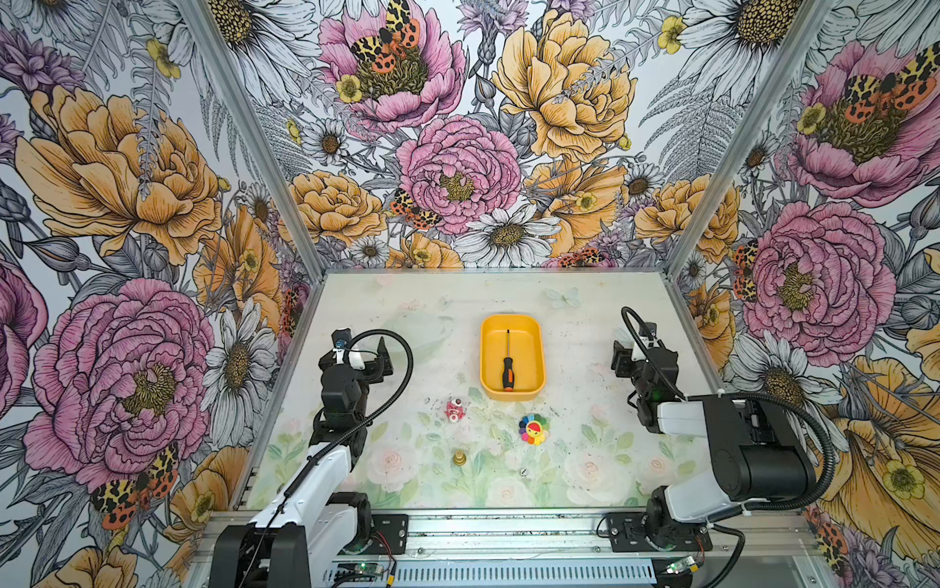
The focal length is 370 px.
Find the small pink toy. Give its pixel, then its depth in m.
(455, 412), 0.879 m
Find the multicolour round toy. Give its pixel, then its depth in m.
(533, 428), 0.881 m
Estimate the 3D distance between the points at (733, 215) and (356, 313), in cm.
109.0
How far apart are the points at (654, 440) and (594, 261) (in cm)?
60.8
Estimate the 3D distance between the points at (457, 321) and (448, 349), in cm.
9.8
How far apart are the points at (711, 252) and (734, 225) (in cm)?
11.2
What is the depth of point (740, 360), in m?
0.964
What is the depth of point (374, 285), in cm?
120.2
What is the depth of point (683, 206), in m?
1.097
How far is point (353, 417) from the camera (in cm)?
65.0
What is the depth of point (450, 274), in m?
1.244
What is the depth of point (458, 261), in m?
1.257
